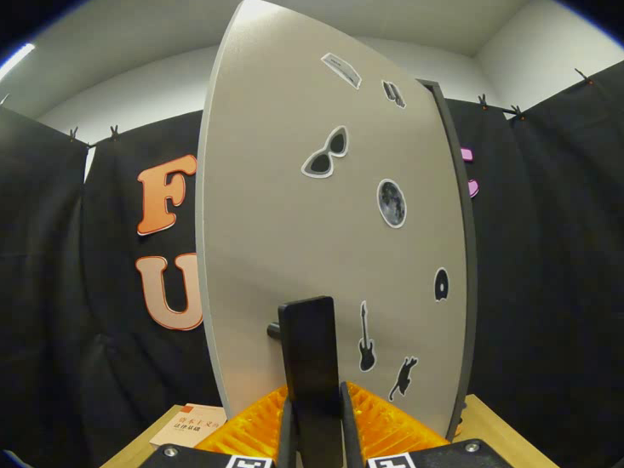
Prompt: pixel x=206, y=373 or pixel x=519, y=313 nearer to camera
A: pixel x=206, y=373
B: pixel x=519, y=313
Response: B: pixel x=519, y=313

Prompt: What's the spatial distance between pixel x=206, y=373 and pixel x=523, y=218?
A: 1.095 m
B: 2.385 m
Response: A: 1.095 m

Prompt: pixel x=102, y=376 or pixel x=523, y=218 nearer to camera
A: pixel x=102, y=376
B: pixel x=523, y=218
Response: B: pixel x=523, y=218

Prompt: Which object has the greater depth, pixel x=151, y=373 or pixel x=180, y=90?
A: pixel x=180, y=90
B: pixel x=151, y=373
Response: A: pixel x=180, y=90

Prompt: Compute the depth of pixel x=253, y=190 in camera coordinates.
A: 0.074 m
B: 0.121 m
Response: B: 0.121 m

